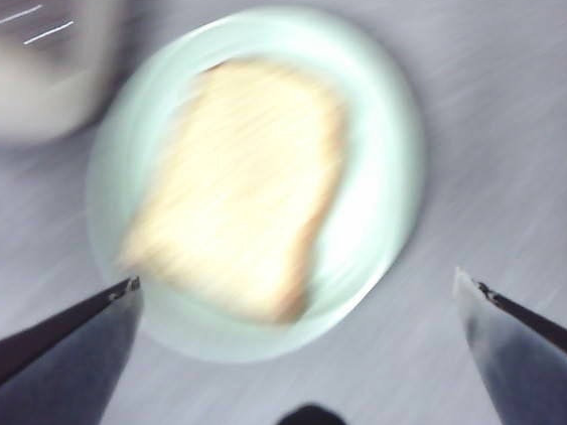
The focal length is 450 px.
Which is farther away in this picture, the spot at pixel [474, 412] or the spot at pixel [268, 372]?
spot at pixel [268, 372]
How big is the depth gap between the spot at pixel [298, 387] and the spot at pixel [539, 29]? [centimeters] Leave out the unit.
3.9
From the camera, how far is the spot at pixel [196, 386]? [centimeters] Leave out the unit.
29.0
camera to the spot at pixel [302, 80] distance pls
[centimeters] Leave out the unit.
25.2
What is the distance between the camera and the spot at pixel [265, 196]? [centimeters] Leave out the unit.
25.7
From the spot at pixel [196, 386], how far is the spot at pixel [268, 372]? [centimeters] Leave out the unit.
5.1
